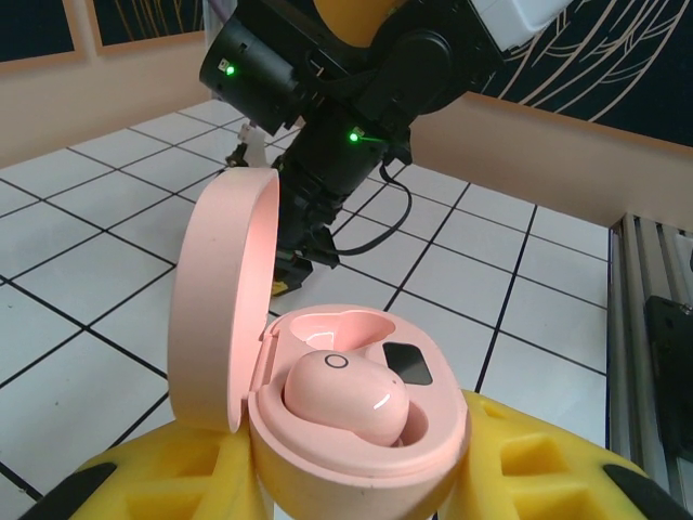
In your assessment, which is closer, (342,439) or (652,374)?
(342,439)

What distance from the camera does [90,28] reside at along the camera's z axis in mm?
573

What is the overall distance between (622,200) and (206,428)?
0.715 m

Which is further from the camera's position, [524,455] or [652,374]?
[652,374]

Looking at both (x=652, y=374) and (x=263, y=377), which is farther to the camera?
(x=652, y=374)

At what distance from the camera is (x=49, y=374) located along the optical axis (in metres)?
0.311

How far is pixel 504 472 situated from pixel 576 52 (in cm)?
65.1

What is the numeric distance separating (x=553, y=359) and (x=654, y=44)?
0.430 metres

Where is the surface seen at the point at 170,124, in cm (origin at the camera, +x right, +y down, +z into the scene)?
(-28.0, -22.3, 68.5)

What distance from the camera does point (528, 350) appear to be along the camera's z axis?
38.7 centimetres

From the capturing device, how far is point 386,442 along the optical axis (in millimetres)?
68

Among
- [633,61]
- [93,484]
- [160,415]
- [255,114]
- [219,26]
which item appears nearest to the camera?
[93,484]

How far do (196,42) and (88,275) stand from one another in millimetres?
531

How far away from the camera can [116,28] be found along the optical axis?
0.606 metres

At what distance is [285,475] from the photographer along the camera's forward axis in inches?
2.50

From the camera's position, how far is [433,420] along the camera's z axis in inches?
2.77

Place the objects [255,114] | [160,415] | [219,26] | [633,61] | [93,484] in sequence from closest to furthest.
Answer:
[93,484], [255,114], [160,415], [633,61], [219,26]

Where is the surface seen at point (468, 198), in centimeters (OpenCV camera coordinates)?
(17.5, -9.0, 60.5)

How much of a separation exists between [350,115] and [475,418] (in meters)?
0.222

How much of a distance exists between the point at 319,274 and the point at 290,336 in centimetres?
34.4

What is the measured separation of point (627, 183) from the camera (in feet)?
2.008

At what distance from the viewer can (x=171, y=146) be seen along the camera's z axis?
624 mm

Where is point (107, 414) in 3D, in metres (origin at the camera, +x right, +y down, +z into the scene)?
(-0.163, 0.104, 0.292)
